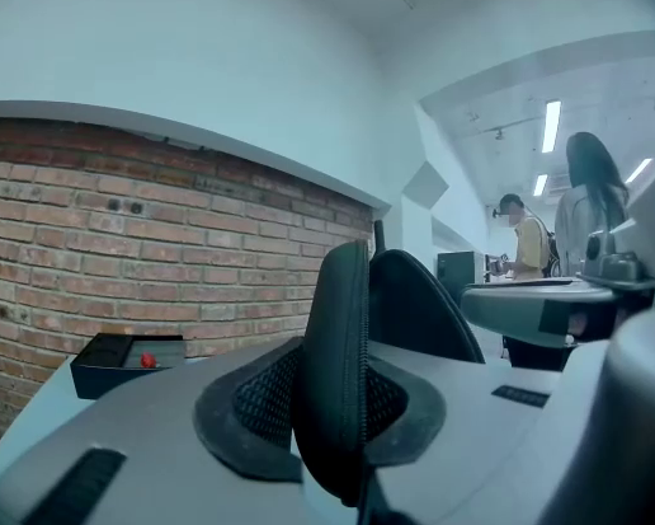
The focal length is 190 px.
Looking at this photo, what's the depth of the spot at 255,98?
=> 473 millimetres
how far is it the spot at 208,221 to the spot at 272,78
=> 579 millimetres
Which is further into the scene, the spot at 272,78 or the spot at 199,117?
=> The spot at 272,78
